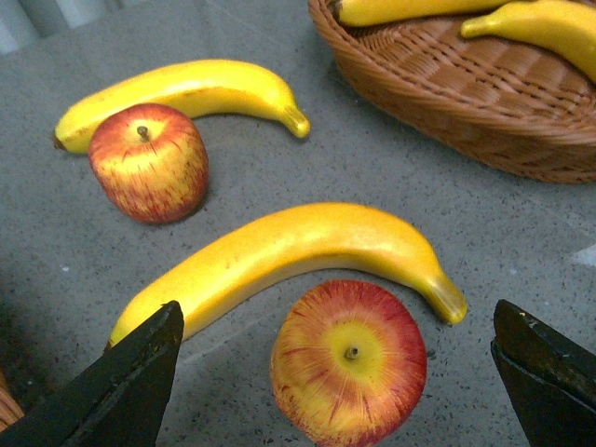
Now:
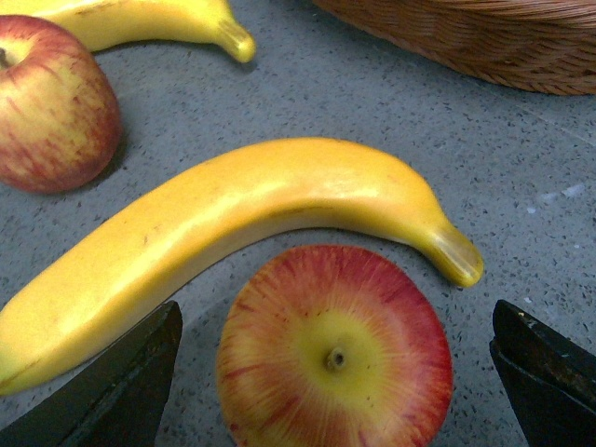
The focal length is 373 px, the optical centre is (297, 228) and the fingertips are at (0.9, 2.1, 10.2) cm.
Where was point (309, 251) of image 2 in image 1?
[341, 283]
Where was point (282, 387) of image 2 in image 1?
[318, 363]
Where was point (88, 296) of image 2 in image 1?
[187, 299]
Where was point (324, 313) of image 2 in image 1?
[348, 323]
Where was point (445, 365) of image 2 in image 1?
[421, 363]
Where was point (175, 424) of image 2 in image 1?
[231, 399]
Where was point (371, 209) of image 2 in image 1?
[386, 259]
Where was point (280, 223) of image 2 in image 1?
[319, 263]
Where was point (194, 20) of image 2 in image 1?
[266, 104]
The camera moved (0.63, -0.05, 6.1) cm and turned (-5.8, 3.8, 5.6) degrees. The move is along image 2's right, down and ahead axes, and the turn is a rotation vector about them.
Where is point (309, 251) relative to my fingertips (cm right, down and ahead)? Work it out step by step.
Same point in image 1: (341, 283)
Lens distortion: small
With the camera's turn undone = (341, 283) rotated by (5.8, -3.8, -5.6) degrees = (319, 241)
Disparity in x = 319 - 309 = 10 px
Pixels from centre = 319 - 297 = 22 px
Depth = (focal length * move right - pixels from centre * move ahead) / disparity = (373 * 0.63 - 22 * 6.1) / 10 = (234.99 - 134.2) / 10 = 100.79 / 10 = 10.1 cm
Right of the camera = (x - centre x) * depth / focal length = (309 - 297) * 10.1 / 373 = 0.3 cm
Down from the camera = (y - centre y) * depth / focal length = (251 - 228) * 10.1 / 373 = 0.6 cm
Offset = (right, down, depth) - fingertips = (0.3, 0.6, 10.1) - (0.9, 2.1, 10.2) = (-0.6, -1.5, -0.1) cm
Would the fingertips close on that exact spot? maybe
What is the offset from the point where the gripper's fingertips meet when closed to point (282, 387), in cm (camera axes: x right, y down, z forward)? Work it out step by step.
Same point in image 1: (318, 363)
Lens distortion: small
With the camera's turn undone = (318, 363) rotated by (5.8, -3.8, -5.6) degrees = (304, 320)
Disparity in y = 320 - 387 = -67 px
Pixels from centre = 320 - 228 = 92 px
Depth = (focal length * move down - pixels from centre * move ahead) / disparity = (373 * (-0.05) - 92 * 6.1) / (-67) = (-18.65 - 561.2) / (-67) = -579.85 / (-67) = 8.7 cm
Right of the camera = (x - centre x) * depth / focal length = (282 - 297) * 8.7 / 373 = -0.3 cm
Down from the camera = (y - centre y) * depth / focal length = (387 - 228) * 8.7 / 373 = 3.7 cm
Offset = (right, down, depth) - fingertips = (-0.3, 3.7, 8.7) - (0.9, 2.1, 10.2) = (-1.2, 1.6, -1.5) cm
Would the fingertips close on that exact spot? yes
